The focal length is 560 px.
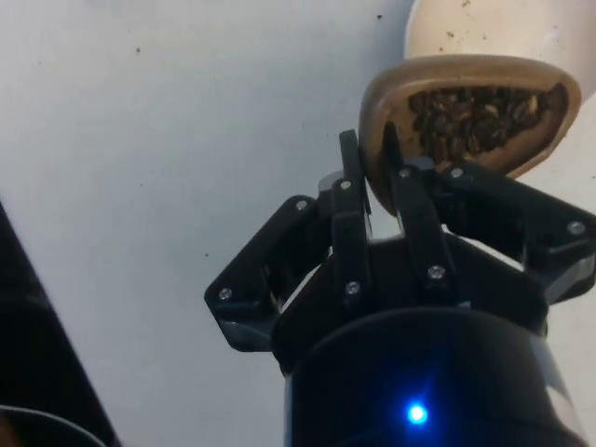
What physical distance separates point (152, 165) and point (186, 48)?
0.105 m

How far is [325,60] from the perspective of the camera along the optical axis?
39.5cm

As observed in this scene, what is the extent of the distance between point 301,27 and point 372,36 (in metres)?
0.048

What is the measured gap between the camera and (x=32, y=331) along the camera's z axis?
639mm

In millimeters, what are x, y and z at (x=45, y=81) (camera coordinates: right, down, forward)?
(-197, -117, 440)

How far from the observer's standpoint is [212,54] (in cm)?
40.6

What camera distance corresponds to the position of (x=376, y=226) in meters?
0.464

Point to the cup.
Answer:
(465,116)

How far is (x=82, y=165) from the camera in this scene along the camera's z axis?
18.84 inches

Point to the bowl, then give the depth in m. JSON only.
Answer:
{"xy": [502, 29], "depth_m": 0.362}

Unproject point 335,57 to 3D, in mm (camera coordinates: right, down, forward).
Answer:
(24, -122, 393)

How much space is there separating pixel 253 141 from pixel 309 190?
2.35 inches

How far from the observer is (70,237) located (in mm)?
527

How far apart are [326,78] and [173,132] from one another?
130mm

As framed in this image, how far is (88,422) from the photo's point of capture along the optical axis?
0.710 m

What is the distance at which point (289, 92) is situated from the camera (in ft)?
1.353

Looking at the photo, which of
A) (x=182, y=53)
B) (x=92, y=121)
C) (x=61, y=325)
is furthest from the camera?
(x=61, y=325)

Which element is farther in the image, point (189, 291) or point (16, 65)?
point (189, 291)

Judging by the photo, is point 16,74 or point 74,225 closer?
point 16,74
